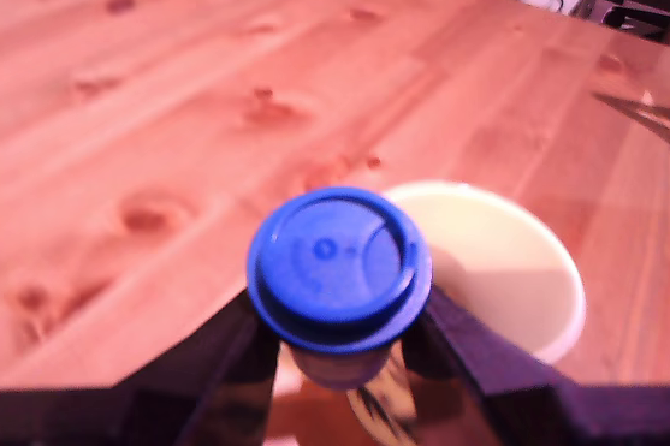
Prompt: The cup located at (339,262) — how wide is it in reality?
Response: Around 3.3 centimetres

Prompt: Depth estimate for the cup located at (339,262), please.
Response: Around 10.1 centimetres

